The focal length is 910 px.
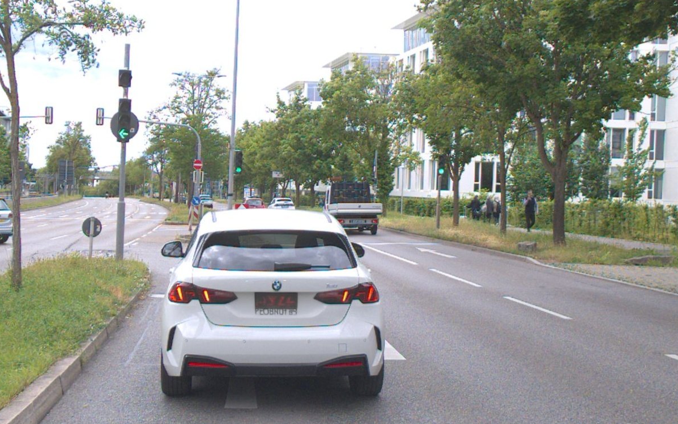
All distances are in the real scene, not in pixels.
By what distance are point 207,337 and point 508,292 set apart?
10748 millimetres

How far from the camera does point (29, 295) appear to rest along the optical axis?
11.1 meters

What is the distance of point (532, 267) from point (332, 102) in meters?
38.7

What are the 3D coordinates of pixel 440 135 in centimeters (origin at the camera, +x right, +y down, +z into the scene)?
(380, -275, 3472)

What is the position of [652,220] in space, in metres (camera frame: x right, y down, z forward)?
(11.97, 0.31, 36.06)

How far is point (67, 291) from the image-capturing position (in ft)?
38.6

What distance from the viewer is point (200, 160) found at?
5433 centimetres

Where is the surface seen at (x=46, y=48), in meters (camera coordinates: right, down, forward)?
(-3.70, -1.97, 11.30)

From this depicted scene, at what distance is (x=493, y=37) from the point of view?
100ft

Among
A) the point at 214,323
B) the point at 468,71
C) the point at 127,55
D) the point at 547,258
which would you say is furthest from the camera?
the point at 468,71

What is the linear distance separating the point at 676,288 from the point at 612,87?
12703 millimetres

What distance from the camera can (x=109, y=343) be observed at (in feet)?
32.1

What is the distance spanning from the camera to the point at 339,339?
660cm

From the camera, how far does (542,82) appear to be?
28.6 meters

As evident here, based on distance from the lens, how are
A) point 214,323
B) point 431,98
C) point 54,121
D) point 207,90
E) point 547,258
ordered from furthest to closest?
1. point 207,90
2. point 54,121
3. point 431,98
4. point 547,258
5. point 214,323

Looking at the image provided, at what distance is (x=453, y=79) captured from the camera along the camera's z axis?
103 feet

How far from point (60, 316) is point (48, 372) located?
7.11ft

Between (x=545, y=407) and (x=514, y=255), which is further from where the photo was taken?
(x=514, y=255)

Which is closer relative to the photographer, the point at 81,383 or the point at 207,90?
the point at 81,383

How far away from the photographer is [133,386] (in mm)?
7517

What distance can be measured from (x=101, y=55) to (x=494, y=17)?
18154mm

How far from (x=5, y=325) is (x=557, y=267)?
52.3 ft

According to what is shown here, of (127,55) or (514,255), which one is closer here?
(127,55)
